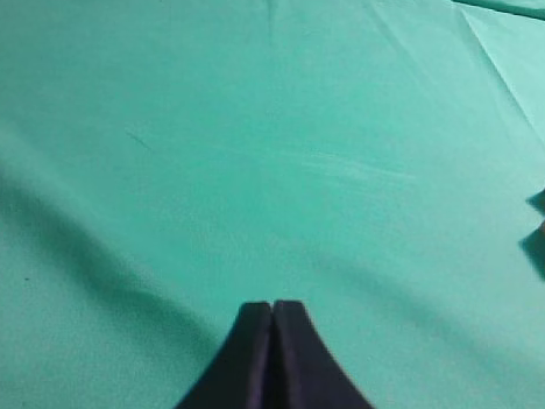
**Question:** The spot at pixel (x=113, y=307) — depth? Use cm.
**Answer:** 26.9 cm.

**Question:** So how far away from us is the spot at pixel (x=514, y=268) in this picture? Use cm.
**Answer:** 33.8 cm.

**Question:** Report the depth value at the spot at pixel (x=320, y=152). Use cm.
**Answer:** 39.4 cm.

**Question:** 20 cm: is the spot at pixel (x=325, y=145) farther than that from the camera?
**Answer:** Yes.

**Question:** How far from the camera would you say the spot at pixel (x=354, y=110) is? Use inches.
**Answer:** 17.3 in.

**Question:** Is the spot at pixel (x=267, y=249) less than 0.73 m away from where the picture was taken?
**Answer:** Yes.

